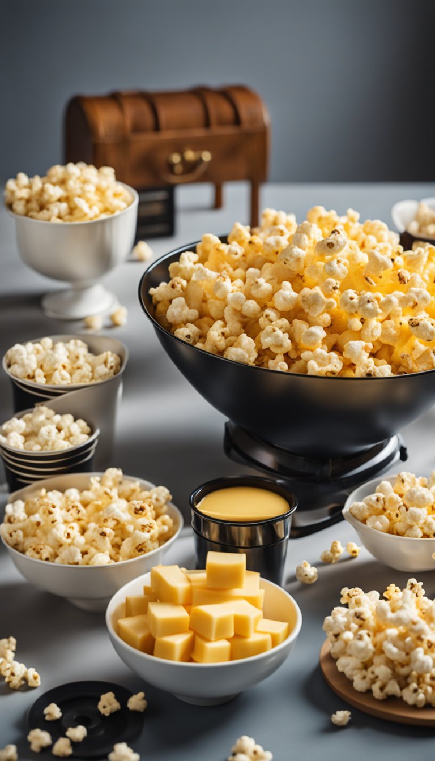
width of the white bowl of cheese cubes near column 203, row 628, in inches?
Around 5.0 in
Estimate the small white bowl of popcorn near column 73, row 231's real width, not how big it looks in the image. Use inches.
Around 4.8 in
Compared to 7 in, is the black cup of cheese sauce near column 244, row 521 wider?
No
Quick check: the white ceramic bowl near column 207, row 674 wider than 9 in?
No
